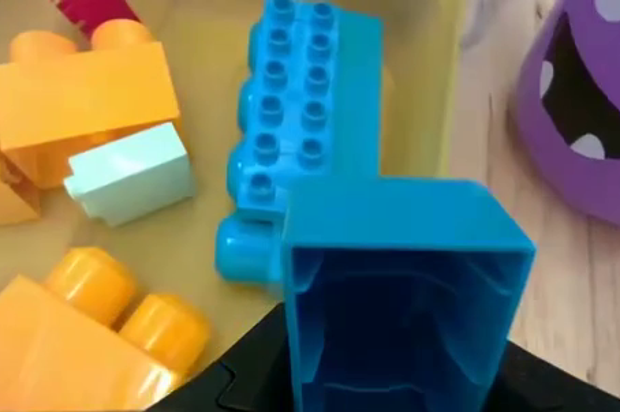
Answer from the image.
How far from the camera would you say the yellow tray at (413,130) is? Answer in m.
roughly 0.214 meters
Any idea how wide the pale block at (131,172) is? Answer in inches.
roughly 1.6 inches
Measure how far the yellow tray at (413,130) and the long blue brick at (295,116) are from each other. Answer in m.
roughly 0.077 meters
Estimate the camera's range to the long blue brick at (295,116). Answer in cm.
roughly 16.0 centimeters
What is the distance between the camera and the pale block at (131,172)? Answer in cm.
roughly 15.5 centimeters
